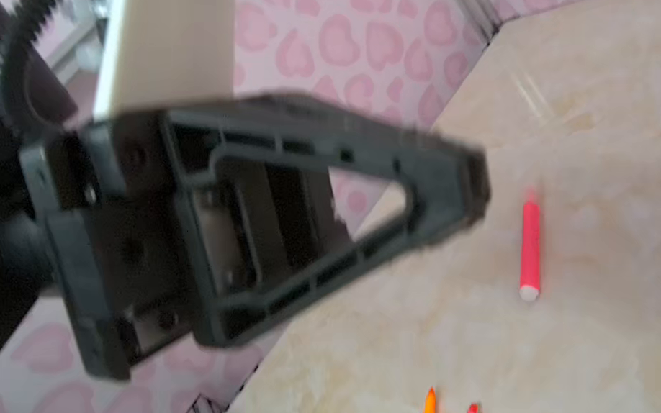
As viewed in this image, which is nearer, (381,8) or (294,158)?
(294,158)

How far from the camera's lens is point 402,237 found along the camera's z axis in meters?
0.114

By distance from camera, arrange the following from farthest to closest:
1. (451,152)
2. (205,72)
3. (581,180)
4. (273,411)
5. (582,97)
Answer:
1. (273,411)
2. (582,97)
3. (581,180)
4. (205,72)
5. (451,152)

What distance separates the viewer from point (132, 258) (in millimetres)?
135

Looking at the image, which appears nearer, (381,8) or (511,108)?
(511,108)

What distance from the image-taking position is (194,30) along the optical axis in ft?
0.518

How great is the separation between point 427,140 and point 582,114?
456mm

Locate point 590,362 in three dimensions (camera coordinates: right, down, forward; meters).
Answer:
(0.183, 0.102, 0.322)

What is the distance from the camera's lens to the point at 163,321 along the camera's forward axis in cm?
14.5

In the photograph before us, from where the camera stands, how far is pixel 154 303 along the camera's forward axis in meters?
0.141

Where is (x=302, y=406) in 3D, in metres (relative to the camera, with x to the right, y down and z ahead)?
(-0.027, 0.200, 0.525)

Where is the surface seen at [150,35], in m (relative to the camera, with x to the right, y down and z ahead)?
(-0.052, -0.047, 0.148)

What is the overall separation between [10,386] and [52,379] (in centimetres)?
4.2

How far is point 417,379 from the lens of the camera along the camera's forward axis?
0.429 meters

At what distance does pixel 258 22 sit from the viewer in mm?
691

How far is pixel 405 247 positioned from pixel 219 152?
0.052m

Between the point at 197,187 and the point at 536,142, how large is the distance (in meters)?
0.470

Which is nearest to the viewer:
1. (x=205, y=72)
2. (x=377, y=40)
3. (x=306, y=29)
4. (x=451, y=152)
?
(x=451, y=152)

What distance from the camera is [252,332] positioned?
0.135 m

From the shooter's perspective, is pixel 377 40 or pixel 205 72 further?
pixel 377 40

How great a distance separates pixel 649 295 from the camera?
31.9cm

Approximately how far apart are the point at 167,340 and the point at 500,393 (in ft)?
0.969

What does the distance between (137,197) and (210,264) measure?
25 mm
